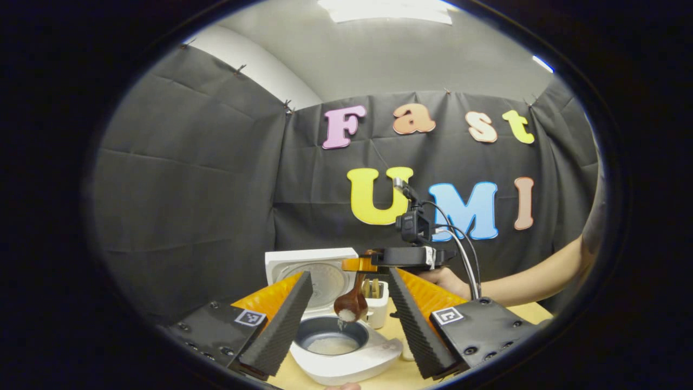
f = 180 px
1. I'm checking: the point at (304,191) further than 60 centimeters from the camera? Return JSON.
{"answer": true}
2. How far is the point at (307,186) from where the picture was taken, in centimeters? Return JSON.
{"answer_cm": 104}
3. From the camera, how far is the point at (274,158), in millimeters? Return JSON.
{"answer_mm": 1092}
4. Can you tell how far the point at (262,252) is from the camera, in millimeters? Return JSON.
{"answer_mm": 918}
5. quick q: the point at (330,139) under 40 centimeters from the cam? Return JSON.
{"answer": false}
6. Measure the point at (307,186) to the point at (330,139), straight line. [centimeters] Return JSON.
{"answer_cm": 38}
